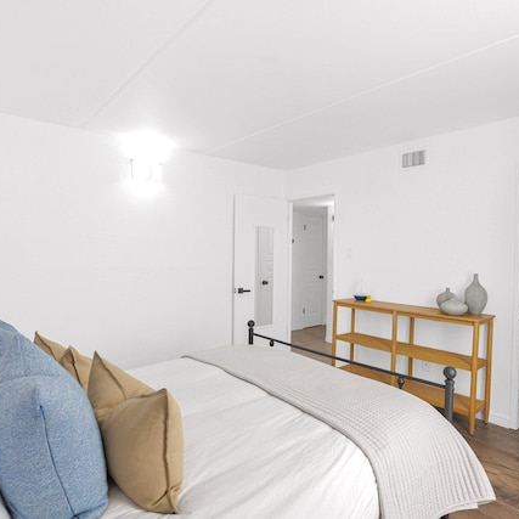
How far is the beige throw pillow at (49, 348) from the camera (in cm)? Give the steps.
Edges: (33, 338), (63, 355)
True size ≈ 16.2 cm
Apparent size = √((63 - 33)² + (355 - 338)²) = 34 px
Focal length ≈ 380 px
Depth = focal length × true size / apparent size = 380 × 16.2 / 34 = 181.1 cm
